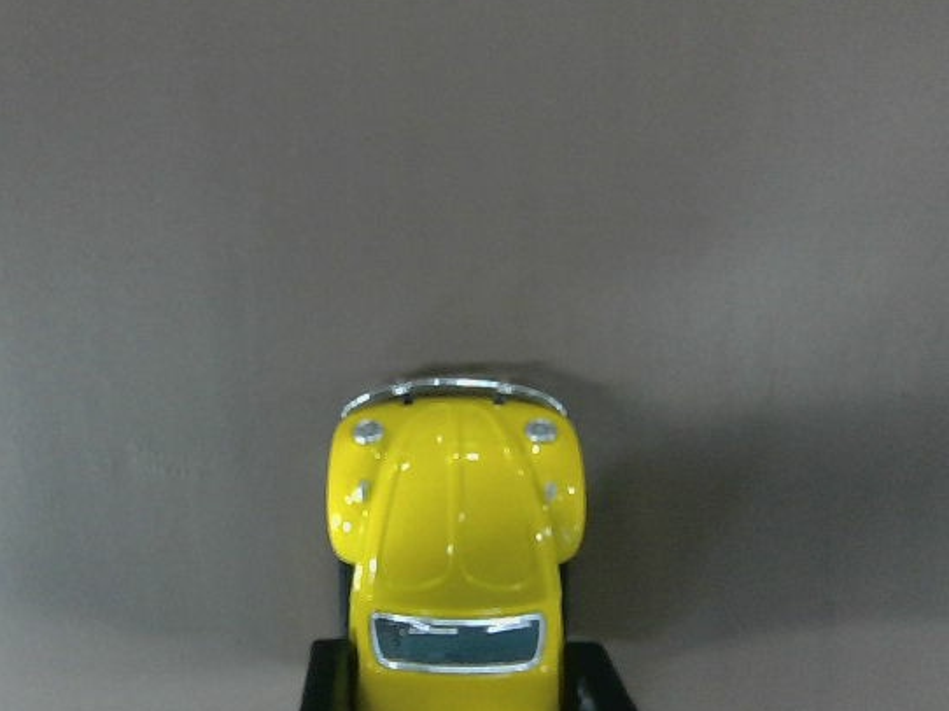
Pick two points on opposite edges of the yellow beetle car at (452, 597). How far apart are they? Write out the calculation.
True span: about 3.7 cm
Edge pixels: (349, 597), (561, 597)
Span in pixels = 561 - 349 = 212 px
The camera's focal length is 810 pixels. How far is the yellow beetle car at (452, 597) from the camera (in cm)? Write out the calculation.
Depth = focal length * true span / span in pixels = 810 * 3.7 / 212 = 14.1 cm
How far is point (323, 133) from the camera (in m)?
0.156
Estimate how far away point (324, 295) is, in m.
0.161
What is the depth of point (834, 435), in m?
0.164
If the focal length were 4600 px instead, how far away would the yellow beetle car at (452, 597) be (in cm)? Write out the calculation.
Depth = focal length * true span / span in pixels = 4600 * 3.7 / 212 = 80.3 cm
